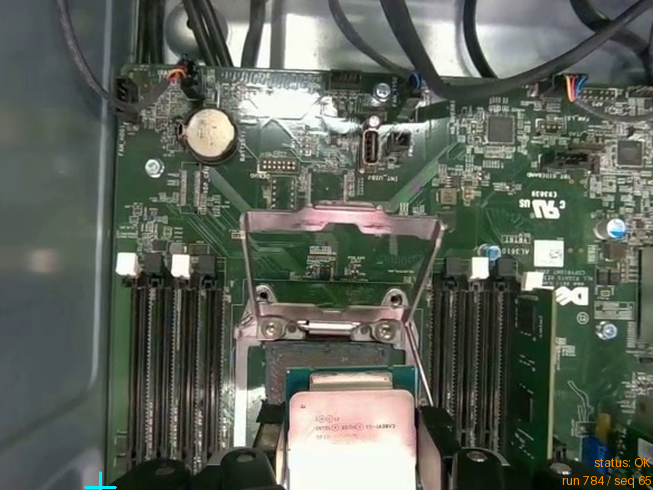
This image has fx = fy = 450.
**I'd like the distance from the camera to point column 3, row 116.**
About 4.8 inches

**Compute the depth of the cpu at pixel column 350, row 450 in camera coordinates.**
About 5.8 inches

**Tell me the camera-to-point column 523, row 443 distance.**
About 6.8 inches

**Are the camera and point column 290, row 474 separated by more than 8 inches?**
No

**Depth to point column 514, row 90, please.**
About 7.7 inches

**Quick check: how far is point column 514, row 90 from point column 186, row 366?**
About 7.3 inches

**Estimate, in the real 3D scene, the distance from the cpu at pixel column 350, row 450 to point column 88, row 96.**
About 6.4 inches

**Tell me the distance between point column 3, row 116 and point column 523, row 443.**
About 8.2 inches

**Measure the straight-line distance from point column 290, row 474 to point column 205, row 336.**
About 2.6 inches

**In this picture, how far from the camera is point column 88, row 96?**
About 6.6 inches

